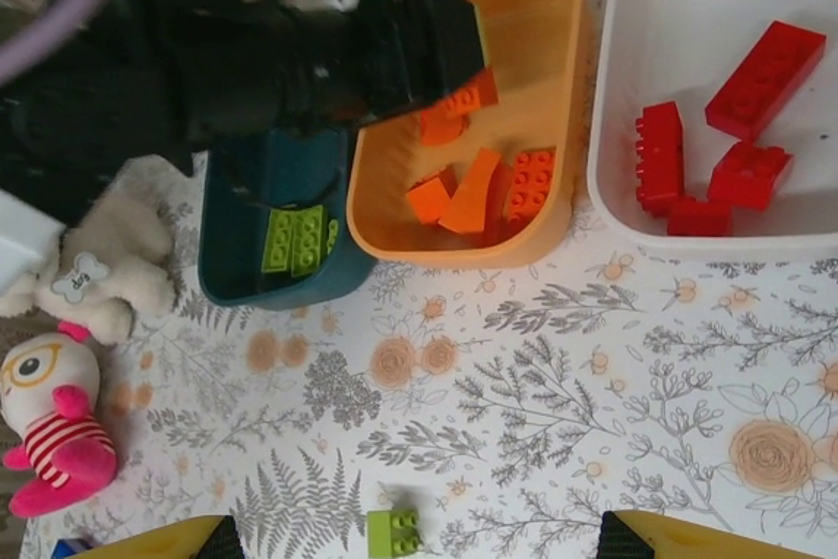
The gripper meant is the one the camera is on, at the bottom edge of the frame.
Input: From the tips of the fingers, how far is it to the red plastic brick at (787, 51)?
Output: roughly 37.5 centimeters
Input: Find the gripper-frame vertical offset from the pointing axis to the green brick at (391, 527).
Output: down 21.9 centimeters
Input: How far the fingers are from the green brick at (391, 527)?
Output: roughly 31.3 centimeters
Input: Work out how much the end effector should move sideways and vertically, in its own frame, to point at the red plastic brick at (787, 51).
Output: right 22.0 centimeters, up 7.5 centimeters
